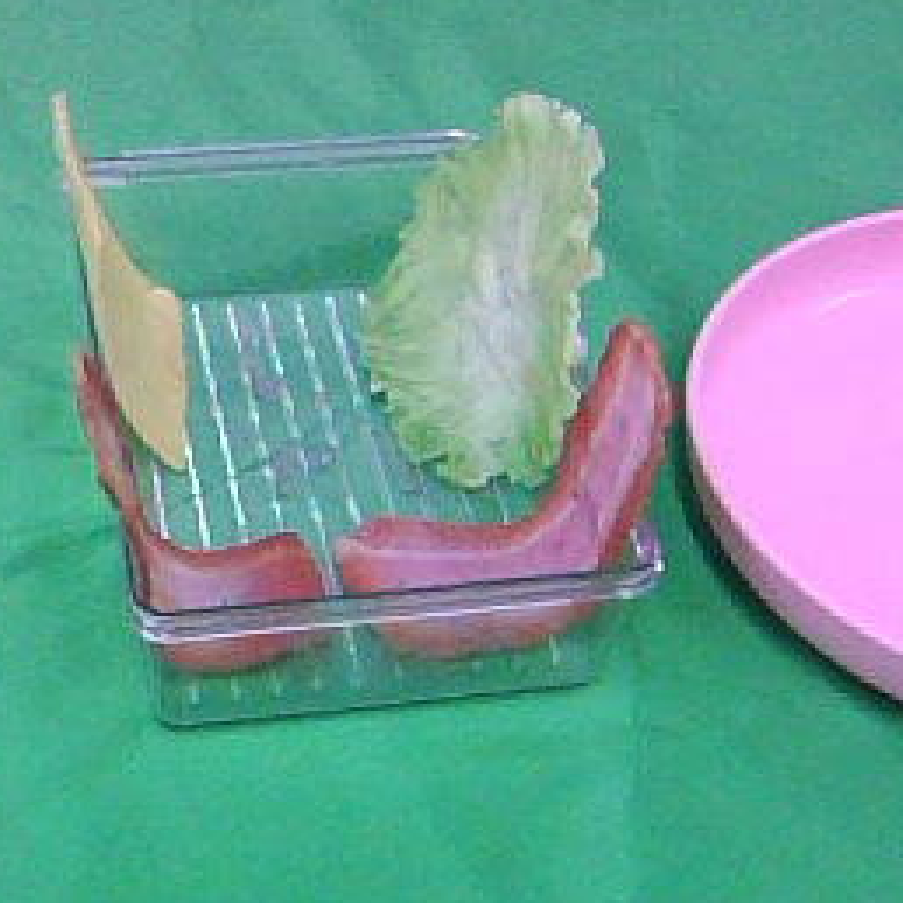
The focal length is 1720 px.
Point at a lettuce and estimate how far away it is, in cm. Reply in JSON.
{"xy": [477, 299], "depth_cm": 49.0}
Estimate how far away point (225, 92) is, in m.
0.637
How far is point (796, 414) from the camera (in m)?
0.530
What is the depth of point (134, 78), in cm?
63.9
